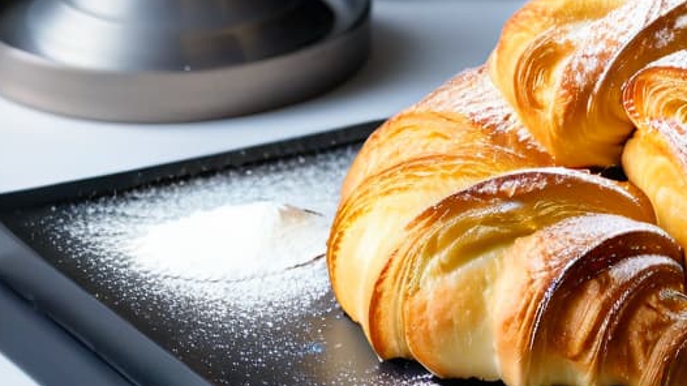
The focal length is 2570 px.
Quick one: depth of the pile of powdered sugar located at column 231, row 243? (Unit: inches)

Depth: 26.2 in.

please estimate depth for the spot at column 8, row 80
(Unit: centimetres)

That's 79.8 cm.

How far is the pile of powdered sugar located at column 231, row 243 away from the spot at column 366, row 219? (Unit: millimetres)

That's roughly 58 mm.

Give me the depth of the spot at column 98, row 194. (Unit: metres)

About 0.697 m from the camera.

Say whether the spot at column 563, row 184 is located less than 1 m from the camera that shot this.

Yes.

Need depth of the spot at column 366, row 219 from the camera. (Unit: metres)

0.625 m.

